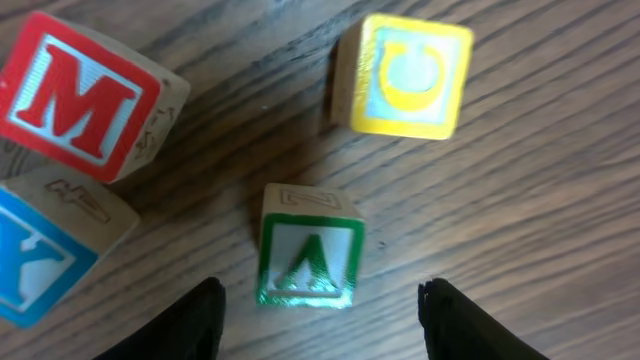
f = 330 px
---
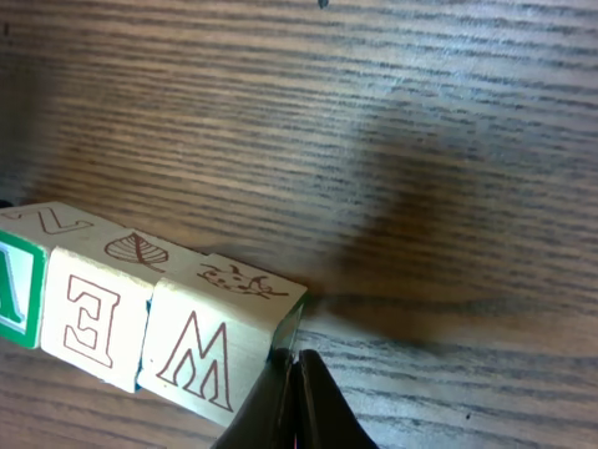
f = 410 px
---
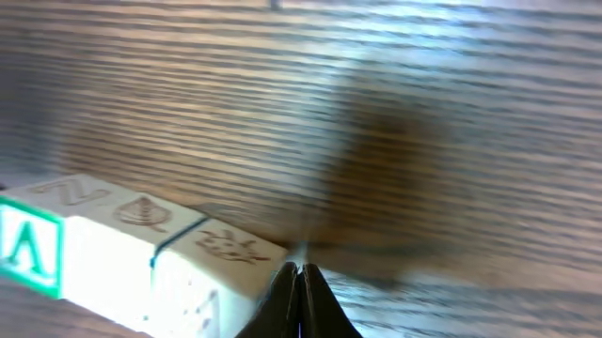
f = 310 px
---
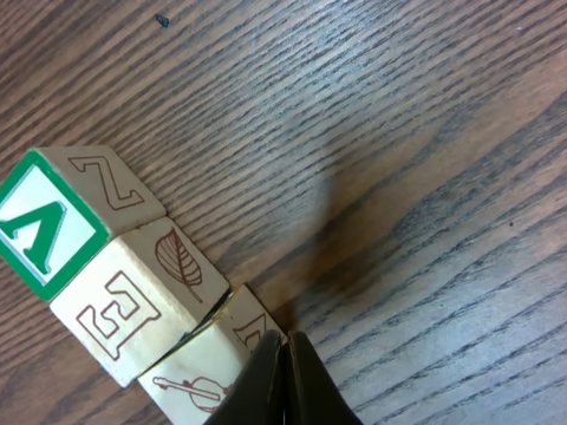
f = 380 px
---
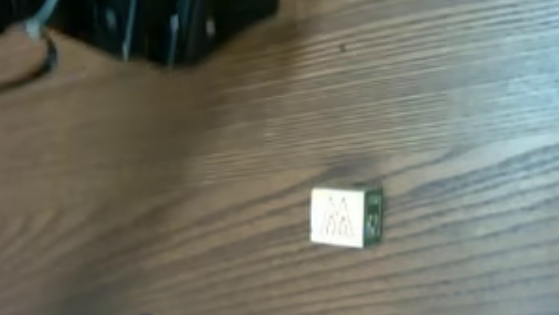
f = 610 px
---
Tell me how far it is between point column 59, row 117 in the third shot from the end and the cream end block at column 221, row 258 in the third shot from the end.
The 3D distance between point column 59, row 117 in the third shot from the end and the cream end block at column 221, row 258 in the third shot from the end comes to 9 cm.
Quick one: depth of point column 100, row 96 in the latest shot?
Seen from the camera, point column 100, row 96 in the latest shot lies at a depth of 45 cm.
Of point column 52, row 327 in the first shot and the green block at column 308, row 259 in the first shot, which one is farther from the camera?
Seen from the camera, of the green block at column 308, row 259 in the first shot and point column 52, row 327 in the first shot the further one is point column 52, row 327 in the first shot.
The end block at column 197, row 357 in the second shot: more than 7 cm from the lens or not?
yes
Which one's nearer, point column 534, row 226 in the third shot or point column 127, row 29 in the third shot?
In the depth comparison of point column 534, row 226 in the third shot and point column 127, row 29 in the third shot, the closer one is point column 534, row 226 in the third shot.
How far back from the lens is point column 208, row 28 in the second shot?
Relative to the camera, point column 208, row 28 in the second shot sits at a depth of 11 cm.
